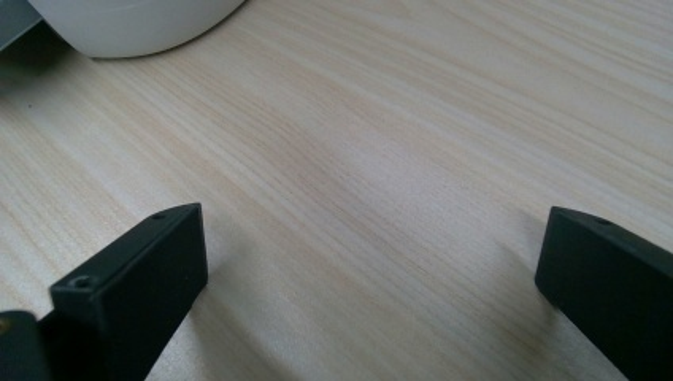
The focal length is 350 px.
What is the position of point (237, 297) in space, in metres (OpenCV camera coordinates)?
(-0.028, 0.031, 0.098)

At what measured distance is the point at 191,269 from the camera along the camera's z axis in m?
0.077

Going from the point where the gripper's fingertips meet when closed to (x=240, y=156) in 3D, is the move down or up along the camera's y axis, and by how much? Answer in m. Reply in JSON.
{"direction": "up", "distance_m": 0.018}

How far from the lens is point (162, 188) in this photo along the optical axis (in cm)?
11.3

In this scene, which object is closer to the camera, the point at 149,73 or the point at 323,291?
the point at 323,291

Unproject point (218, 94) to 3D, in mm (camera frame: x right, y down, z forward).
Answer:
(-45, -36, 131)

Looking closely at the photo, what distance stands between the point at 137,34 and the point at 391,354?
13.7cm

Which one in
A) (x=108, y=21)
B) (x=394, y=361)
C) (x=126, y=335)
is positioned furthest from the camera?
(x=108, y=21)

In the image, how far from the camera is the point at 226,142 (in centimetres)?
12.1

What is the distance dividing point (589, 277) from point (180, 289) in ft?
0.282

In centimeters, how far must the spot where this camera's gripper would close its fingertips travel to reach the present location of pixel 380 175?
1.3

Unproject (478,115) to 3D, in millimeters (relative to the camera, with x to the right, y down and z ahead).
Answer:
(52, -28, 127)

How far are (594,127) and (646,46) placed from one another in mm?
54

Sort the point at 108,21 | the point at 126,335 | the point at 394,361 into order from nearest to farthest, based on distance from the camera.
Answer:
the point at 126,335, the point at 394,361, the point at 108,21

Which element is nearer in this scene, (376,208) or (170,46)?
(376,208)

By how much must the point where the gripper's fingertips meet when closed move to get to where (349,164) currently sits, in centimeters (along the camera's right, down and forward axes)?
(-0.4, -1.5, 0.5)

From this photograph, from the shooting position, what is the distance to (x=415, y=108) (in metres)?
0.128

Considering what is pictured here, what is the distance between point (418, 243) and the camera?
0.105 metres

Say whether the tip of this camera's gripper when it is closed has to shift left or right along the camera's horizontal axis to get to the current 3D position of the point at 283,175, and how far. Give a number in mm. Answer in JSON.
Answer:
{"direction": "left", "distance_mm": 26}

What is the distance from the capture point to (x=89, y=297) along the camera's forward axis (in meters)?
0.050

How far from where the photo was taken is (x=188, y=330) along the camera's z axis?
0.094m

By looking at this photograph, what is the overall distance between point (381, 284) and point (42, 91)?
0.475 ft

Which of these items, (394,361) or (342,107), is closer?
(394,361)

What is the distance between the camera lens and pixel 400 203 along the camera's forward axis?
0.111 m

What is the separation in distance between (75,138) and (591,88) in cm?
19.3

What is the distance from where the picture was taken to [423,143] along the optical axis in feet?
0.397

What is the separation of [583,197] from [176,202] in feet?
0.434
